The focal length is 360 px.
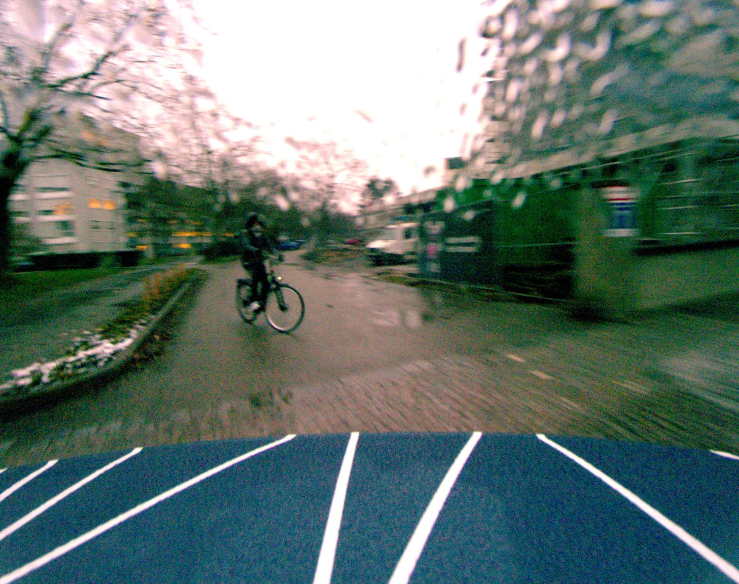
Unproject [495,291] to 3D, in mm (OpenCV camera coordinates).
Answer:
(2497, -39, 7296)

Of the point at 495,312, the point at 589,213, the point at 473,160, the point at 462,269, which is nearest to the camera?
the point at 589,213

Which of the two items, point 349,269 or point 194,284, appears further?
point 349,269

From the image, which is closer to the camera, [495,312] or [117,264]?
[495,312]

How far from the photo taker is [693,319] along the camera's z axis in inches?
225

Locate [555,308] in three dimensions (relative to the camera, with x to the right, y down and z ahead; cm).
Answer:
(302, 23, 608)

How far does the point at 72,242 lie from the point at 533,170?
55.6 m

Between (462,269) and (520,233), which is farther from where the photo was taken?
(520,233)

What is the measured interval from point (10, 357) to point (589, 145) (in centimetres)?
2954

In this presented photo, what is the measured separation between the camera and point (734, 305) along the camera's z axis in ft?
20.7

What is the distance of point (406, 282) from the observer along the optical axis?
38.0 feet

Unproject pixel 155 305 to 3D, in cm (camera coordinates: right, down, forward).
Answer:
(-499, 29, 836)

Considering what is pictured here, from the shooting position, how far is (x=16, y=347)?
541cm

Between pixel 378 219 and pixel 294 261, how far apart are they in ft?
78.0

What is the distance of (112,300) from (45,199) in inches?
2085

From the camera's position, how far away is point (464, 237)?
811cm

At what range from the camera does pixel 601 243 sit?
5.04 meters

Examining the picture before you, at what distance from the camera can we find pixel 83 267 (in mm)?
23162

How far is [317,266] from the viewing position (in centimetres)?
2096

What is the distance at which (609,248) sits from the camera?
493cm

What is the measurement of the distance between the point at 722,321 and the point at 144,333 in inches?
351

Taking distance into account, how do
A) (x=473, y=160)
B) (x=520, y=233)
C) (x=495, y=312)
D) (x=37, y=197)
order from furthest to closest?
(x=473, y=160) → (x=37, y=197) → (x=520, y=233) → (x=495, y=312)

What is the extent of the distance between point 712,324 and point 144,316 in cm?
953
